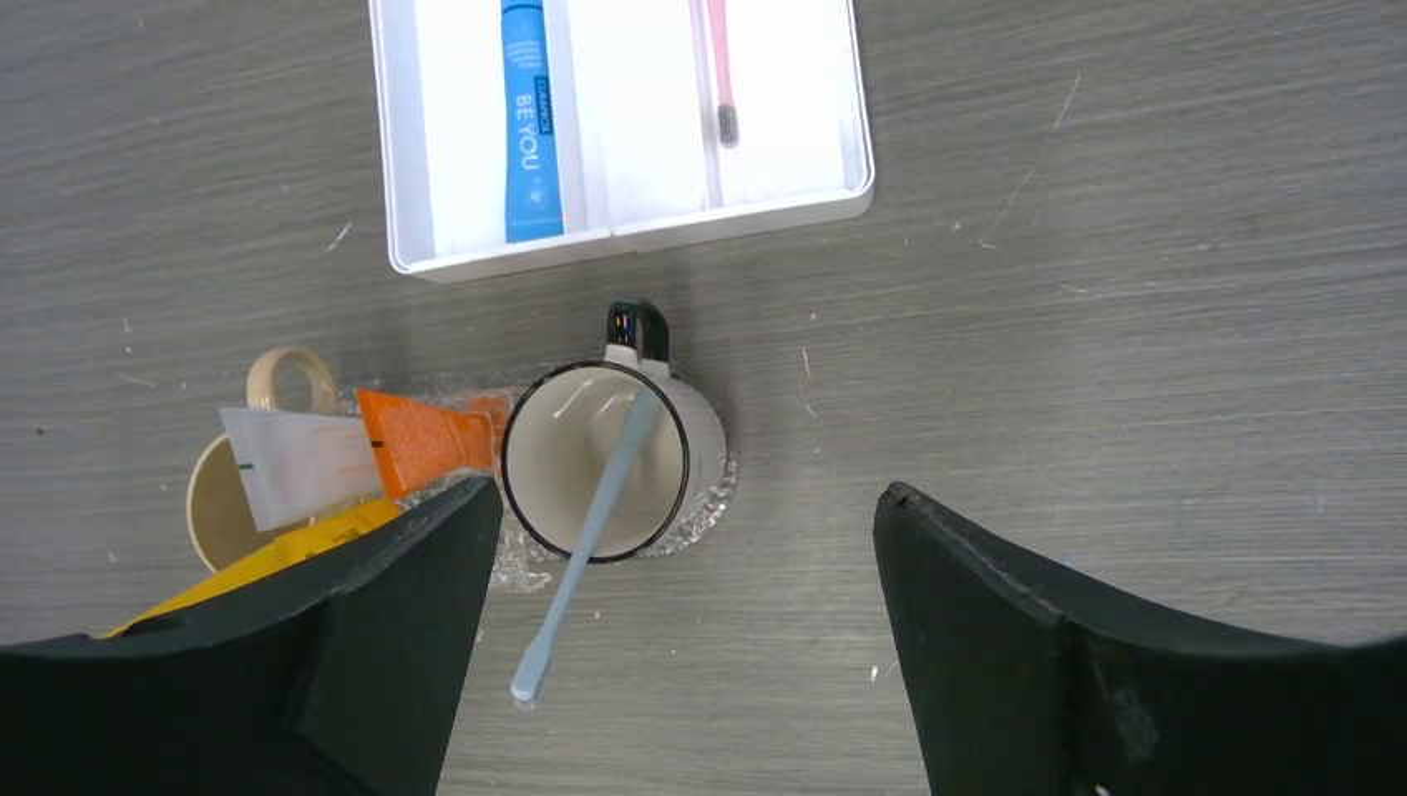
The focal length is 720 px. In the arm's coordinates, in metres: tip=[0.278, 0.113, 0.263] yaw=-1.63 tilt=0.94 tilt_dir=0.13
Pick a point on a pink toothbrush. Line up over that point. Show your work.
Pink toothbrush: pixel (725, 108)
Where the gripper would land: (804, 460)
Gap right in the picture ≈ -0.040 m
Gap up in the picture ≈ 0.197 m
Picture right, in the arm's axes = (cos(yaw), sin(yaw)) = (cos(-1.63), sin(-1.63)) = (-0.059, -0.998)
Picture up, in the arm's axes = (-sin(yaw), cos(yaw)) = (0.998, -0.059)
Move = gap right × picture right + gap up × picture up = -0.040 × (-0.059, -0.998) + 0.197 × (0.998, -0.059) = (0.199, 0.028) m
Goal = tip + move = (0.278, 0.113) + (0.199, 0.028) = (0.477, 0.141) m
Distance to move = √(0.199² + 0.028²) = 0.201 m
Already lined up (within 0.02 m)? 0.201 ≥ 0.02, so no
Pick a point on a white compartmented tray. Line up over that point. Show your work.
White compartmented tray: pixel (661, 191)
Where the gripper would land: (804, 460)
Gap right in the picture ≈ -0.078 m
Gap up in the picture ≈ 0.153 m
Picture right, in the arm's axes = (cos(yaw), sin(yaw)) = (cos(-1.63), sin(-1.63)) = (-0.059, -0.998)
Picture up, in the arm's axes = (-sin(yaw), cos(yaw)) = (0.998, -0.059)
Move = gap right × picture right + gap up × picture up = -0.078 × (-0.059, -0.998) + 0.153 × (0.998, -0.059) = (0.157, 0.069) m
Goal = tip + move = (0.278, 0.113) + (0.157, 0.069) = (0.435, 0.182) m
Distance to move = √(0.157² + 0.069²) = 0.171 m
Already lined up (within 0.02 m)? 0.171 ≥ 0.02, so no
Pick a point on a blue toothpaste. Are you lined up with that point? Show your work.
Blue toothpaste: pixel (535, 189)
Where the gripper would land: (804, 460)
Gap right in the picture ≈ -0.150 m
Gap up in the picture ≈ 0.156 m
Picture right, in the arm's axes = (cos(yaw), sin(yaw)) = (cos(-1.63), sin(-1.63)) = (-0.059, -0.998)
Picture up, in the arm's axes = (-sin(yaw), cos(yaw)) = (0.998, -0.059)
Move = gap right × picture right + gap up × picture up = -0.150 × (-0.059, -0.998) + 0.156 × (0.998, -0.059) = (0.165, 0.140) m
Goal = tip + move = (0.278, 0.113) + (0.165, 0.140) = (0.443, 0.253) m
Distance to move = √(0.165² + 0.140²) = 0.216 m
Lined up (within 0.02 m)? 0.216 ≥ 0.02, so no
